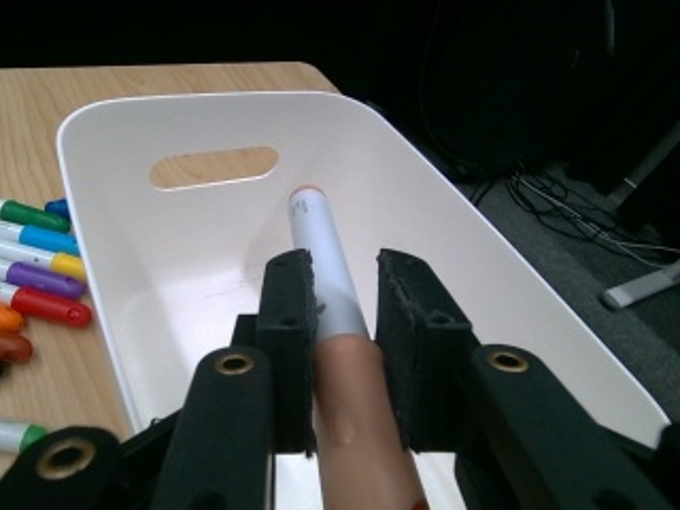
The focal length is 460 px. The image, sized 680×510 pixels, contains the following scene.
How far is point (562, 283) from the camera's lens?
1.626m

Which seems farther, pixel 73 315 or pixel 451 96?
pixel 451 96

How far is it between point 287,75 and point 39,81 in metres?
0.290

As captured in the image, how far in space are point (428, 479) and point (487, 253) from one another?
13.9cm

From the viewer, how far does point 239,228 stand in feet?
1.065

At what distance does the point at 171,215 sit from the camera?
28.2 cm

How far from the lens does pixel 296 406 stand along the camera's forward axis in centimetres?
7.4

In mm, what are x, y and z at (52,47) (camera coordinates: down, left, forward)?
(-446, 618, 942)

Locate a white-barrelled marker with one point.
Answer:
(324, 264)

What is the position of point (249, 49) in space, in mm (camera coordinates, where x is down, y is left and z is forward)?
(-570, 252, 1266)

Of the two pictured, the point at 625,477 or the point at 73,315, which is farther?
the point at 73,315

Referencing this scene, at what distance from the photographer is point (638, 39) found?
1.611 meters

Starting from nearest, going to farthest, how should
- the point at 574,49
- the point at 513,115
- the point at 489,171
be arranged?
the point at 574,49, the point at 513,115, the point at 489,171

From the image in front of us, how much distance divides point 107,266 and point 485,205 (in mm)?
1711

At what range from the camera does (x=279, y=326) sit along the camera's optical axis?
0.238 ft

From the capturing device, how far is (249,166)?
449 mm

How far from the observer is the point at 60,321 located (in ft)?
0.912

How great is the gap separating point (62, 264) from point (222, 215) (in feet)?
0.368
